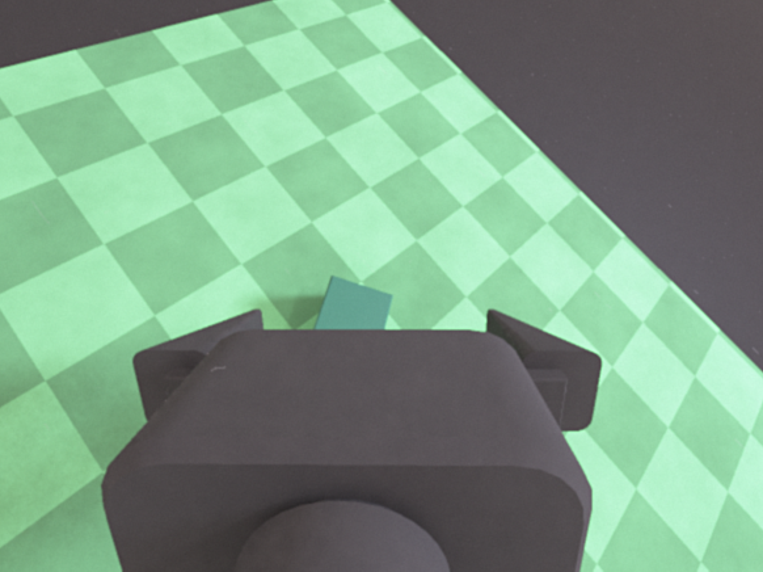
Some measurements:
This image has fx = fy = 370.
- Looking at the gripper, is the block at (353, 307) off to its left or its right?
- left
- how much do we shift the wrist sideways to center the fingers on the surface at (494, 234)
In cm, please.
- 9.7 cm to the right
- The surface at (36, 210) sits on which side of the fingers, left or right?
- left
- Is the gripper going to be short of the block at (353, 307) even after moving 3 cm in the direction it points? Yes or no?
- yes
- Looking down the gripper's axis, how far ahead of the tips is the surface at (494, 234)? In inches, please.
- about 6.6 in
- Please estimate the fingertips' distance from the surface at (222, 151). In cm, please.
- about 20.7 cm
